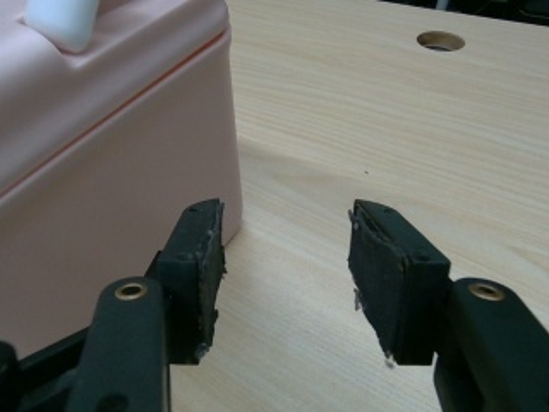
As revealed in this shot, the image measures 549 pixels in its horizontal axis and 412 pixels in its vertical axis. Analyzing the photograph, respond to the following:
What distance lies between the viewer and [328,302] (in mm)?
210

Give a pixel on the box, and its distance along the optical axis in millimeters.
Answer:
(55, 146), 102 millimeters

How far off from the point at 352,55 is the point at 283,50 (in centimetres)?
7.4

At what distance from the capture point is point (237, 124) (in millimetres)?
320

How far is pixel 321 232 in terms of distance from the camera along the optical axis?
24.2 cm

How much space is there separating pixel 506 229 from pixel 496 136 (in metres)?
0.098

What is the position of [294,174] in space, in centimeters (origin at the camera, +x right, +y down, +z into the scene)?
(1.4, -2.4, 27.8)

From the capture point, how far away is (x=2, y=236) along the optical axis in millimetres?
99

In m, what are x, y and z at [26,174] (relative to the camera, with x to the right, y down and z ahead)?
(-0.068, -0.009, 0.098)

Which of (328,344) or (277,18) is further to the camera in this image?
(277,18)

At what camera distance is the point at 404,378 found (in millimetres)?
183

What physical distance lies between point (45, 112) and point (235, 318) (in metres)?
0.143

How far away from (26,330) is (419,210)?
0.745 ft

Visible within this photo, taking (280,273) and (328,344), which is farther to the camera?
(280,273)

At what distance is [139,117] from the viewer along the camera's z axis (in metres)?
0.124

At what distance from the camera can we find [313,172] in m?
0.280

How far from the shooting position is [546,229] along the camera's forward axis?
0.241m

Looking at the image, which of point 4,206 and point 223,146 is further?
point 223,146
